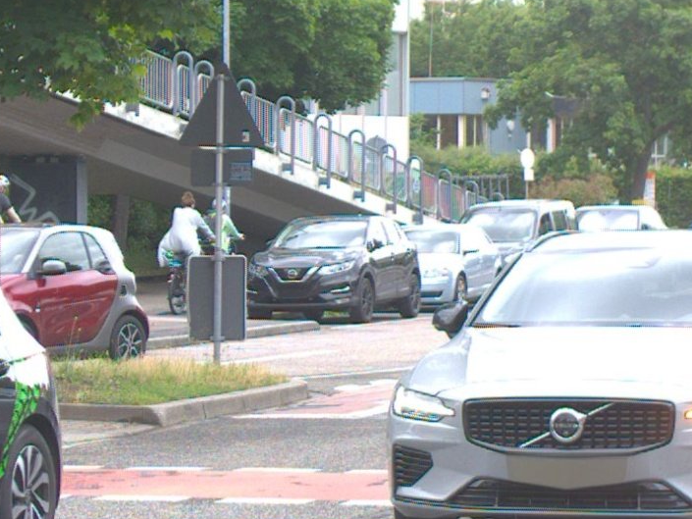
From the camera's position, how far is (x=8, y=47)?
83.1 ft

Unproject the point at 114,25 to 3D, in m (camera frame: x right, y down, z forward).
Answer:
(-1.73, -1.74, 25.11)

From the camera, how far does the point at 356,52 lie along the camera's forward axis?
6780 centimetres

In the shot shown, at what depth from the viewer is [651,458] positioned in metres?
14.5

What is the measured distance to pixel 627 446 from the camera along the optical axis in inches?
570

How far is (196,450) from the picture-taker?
22505mm

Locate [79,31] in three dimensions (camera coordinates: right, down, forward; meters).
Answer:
(-1.98, -1.69, 25.01)

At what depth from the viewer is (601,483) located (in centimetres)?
1451

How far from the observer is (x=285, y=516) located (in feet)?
56.8

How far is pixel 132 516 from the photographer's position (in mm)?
17268

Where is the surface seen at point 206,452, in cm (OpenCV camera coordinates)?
(-91, 126, 2206)

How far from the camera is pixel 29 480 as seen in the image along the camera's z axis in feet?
46.3
